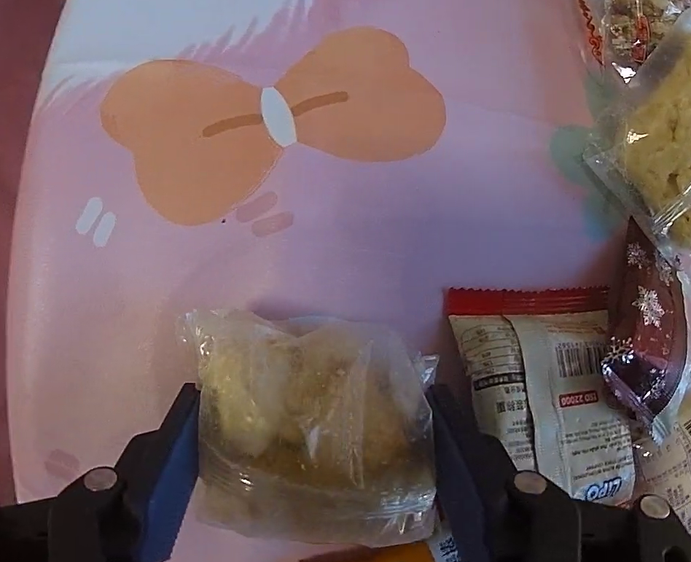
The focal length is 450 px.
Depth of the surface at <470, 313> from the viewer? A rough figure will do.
Maybe 0.14m.

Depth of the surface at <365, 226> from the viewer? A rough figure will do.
Maybe 0.14m.

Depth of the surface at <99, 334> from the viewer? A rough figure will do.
Maybe 0.12m.

